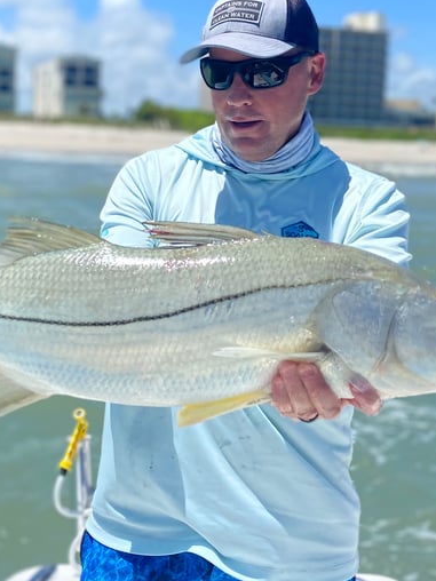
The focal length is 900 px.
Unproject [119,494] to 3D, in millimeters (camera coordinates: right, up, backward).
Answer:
(-295, -605, -2745)

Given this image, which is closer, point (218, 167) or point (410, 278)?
point (410, 278)

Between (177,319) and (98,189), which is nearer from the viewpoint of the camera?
(177,319)

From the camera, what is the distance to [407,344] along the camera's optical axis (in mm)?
2304

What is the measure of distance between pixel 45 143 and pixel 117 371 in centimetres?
7004

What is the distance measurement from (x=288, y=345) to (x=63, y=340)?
0.64 metres

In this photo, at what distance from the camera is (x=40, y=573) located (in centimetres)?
408

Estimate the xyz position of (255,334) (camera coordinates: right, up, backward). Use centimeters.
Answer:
(10, -11, -239)

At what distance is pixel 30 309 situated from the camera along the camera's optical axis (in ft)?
8.44

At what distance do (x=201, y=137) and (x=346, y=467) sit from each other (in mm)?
1107

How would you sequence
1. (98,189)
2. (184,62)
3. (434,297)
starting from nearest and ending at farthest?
(434,297)
(184,62)
(98,189)

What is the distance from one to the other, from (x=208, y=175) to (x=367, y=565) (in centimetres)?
454

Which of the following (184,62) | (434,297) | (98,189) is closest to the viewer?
(434,297)

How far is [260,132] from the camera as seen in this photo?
105 inches

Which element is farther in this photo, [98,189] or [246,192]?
[98,189]

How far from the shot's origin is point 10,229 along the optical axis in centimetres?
277

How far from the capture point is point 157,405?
2536 mm

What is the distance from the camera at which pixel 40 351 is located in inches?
101

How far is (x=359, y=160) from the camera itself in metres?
70.3

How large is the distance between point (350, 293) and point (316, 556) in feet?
2.60

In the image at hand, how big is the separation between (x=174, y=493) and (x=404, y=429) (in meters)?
6.79

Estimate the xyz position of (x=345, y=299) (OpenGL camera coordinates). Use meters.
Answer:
(0.33, -0.02, -2.33)

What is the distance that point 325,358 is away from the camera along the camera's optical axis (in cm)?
233
